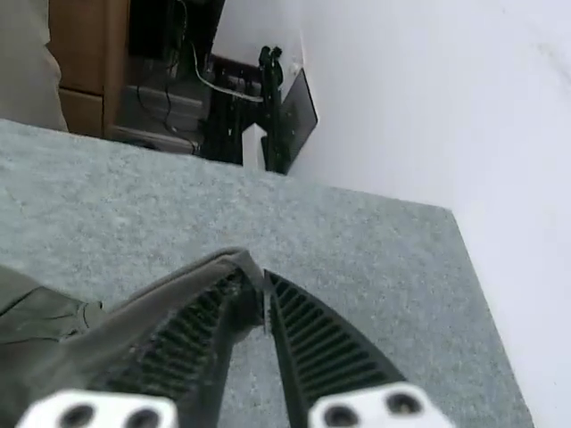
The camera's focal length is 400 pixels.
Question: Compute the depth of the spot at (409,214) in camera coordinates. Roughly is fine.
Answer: Close to 22 inches.

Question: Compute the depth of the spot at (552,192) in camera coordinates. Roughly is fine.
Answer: Close to 18 inches.

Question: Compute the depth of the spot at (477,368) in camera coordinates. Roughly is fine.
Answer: Close to 18 inches.

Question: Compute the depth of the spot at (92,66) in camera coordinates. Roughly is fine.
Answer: Close to 37 inches.

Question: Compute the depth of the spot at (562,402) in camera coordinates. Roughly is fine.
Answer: Close to 17 inches.

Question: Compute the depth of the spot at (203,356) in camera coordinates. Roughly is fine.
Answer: Close to 4 inches.

